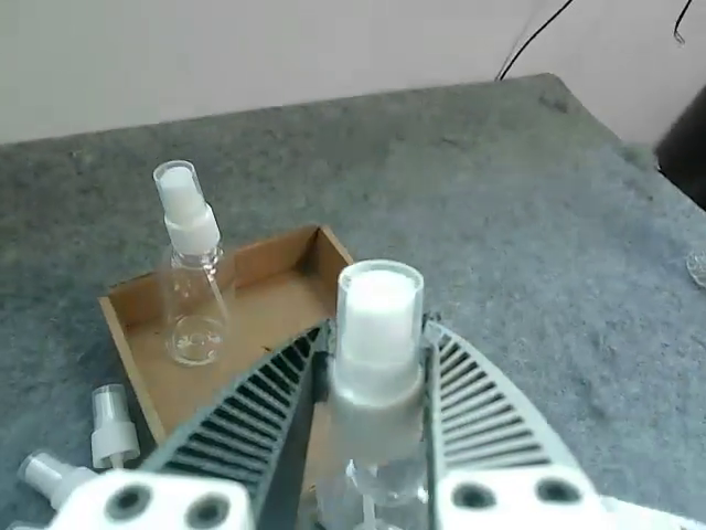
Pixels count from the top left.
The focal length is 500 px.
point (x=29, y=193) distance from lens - 36.9 cm
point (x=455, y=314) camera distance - 38.6 cm
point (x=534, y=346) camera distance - 38.4 cm
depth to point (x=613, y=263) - 46.4 cm
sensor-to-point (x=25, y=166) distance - 38.5 cm
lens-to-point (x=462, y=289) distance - 40.3 cm
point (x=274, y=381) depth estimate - 11.2 cm
